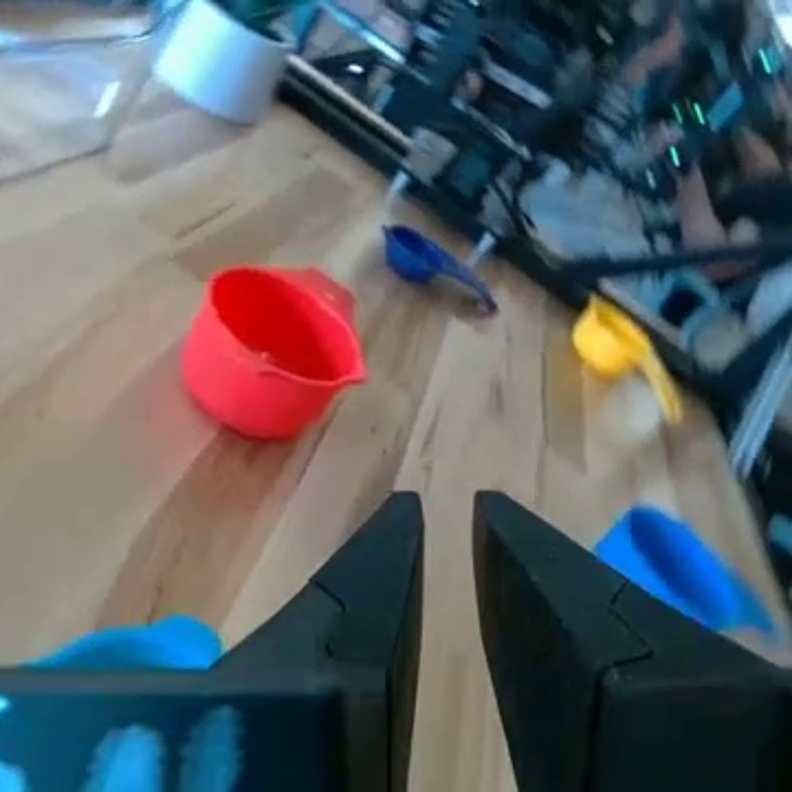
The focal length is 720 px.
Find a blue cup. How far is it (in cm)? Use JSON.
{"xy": [172, 645], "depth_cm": 20.3}
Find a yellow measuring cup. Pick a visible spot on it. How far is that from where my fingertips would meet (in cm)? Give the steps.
Where the fingertips would meet: at (455, 526), depth: about 11.0 cm
Yellow measuring cup: at (608, 337), depth: about 65.0 cm
Ahead = object depth - fingertip depth = 65.0 - 11.0 = 54.0 cm
Right of the fingertips: about 18.9 cm
Down from the fingertips: about -7.8 cm
Total distance = sqrt(ahead^2 + right^2 + down^2) = sqrt(54.0^2 + 18.9^2 + (-7.8)^2) = 57.7 cm
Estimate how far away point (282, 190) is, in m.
0.558
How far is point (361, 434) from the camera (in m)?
0.388
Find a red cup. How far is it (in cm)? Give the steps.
Position in the image: (293, 311)
Opposite edges: (183, 353), (361, 353)
Size in pixels = 361 - 183 = 178 px
Actual size: about 8.4 cm
Distance from the camera = focal length * actual size / size in pixels = 720 * 8.4 / 178 = 34.0 cm
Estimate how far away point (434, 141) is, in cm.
76.1
